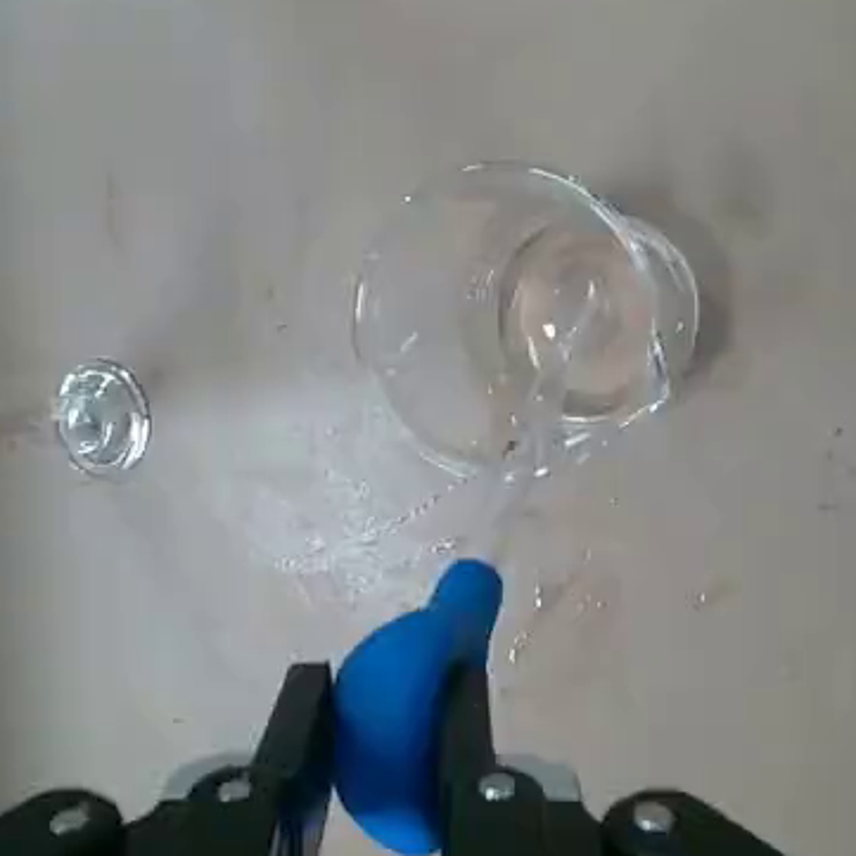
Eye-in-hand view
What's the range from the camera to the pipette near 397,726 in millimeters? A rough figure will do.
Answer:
139 millimetres
